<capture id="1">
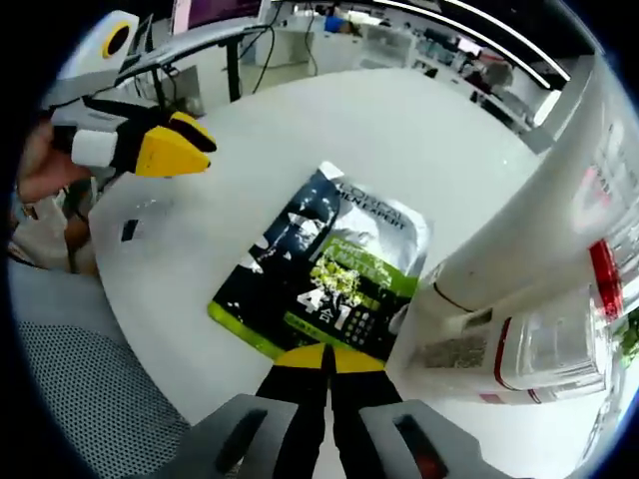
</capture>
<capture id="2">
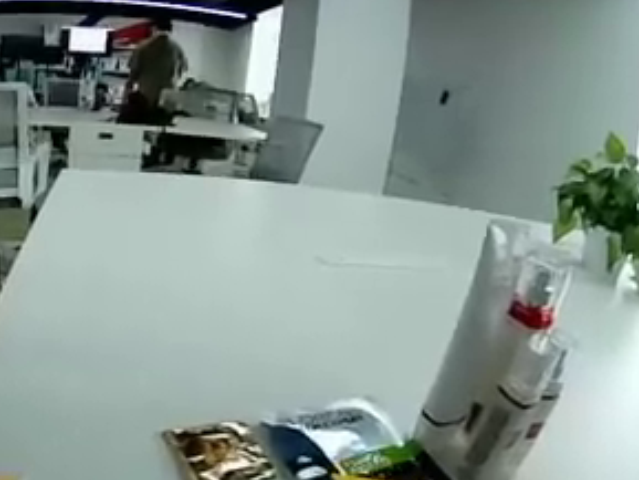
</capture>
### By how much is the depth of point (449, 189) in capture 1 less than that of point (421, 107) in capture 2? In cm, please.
391.0 cm.

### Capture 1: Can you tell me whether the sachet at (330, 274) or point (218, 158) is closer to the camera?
The sachet at (330, 274).

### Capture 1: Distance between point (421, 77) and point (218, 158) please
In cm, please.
83.4 cm.

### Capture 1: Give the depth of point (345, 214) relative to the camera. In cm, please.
16.6 cm.

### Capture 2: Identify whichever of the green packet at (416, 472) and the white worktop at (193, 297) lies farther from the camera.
The white worktop.

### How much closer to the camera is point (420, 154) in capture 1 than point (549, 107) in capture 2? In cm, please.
266.8 cm.

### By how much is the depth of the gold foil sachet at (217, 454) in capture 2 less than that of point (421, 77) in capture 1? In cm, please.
27.7 cm.

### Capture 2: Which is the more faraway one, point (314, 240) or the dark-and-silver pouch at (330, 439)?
Point (314, 240).

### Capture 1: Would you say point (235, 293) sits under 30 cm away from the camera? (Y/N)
Y.

